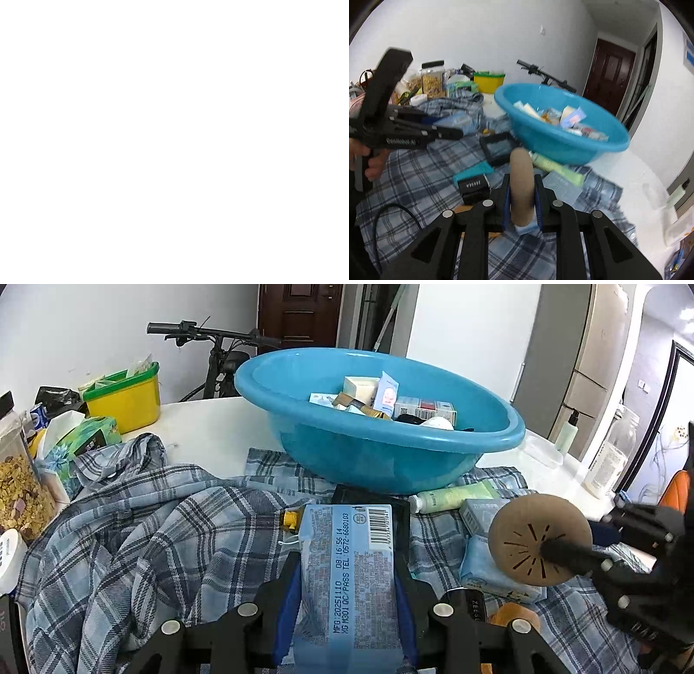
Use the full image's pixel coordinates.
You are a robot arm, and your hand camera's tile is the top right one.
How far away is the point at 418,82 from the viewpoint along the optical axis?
0.41m

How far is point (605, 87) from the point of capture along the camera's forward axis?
2968mm

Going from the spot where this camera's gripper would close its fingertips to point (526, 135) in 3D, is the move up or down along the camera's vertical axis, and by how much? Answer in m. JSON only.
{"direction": "up", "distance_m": 0.052}

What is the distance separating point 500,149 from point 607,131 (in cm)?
29.2

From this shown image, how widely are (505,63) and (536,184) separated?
110.2cm

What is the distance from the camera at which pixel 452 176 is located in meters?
0.20

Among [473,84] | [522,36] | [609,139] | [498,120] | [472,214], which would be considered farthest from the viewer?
[522,36]

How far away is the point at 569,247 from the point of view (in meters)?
0.04

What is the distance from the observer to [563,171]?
8.90 inches

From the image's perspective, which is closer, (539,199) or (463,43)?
(539,199)

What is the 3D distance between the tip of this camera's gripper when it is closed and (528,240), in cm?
8.4

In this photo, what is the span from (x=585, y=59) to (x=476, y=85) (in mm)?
3109

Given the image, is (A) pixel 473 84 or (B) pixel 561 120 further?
(A) pixel 473 84

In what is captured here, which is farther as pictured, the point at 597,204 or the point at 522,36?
the point at 522,36

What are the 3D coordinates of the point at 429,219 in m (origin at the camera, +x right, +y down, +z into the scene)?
(-0.124, 0.102, 0.127)

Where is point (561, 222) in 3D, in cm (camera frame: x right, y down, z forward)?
(2.2, 4.2, 6.0)

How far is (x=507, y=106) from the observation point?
8.12 inches

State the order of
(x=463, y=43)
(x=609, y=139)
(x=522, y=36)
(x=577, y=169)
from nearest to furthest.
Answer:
(x=577, y=169) < (x=609, y=139) < (x=463, y=43) < (x=522, y=36)

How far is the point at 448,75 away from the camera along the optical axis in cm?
51.5

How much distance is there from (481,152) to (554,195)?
19.7 cm

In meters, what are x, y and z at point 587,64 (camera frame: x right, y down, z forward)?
(1.739, -2.086, 2.667)

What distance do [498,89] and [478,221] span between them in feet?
0.92

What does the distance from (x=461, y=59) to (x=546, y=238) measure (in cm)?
91.3

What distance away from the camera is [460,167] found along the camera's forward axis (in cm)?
21.5

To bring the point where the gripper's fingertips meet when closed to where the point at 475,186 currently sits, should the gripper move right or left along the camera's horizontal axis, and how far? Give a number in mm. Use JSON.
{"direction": "left", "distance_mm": 61}

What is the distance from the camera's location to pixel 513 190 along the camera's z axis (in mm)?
94

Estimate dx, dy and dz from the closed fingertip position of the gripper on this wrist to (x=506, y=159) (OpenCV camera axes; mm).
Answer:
(-26, -10, 105)
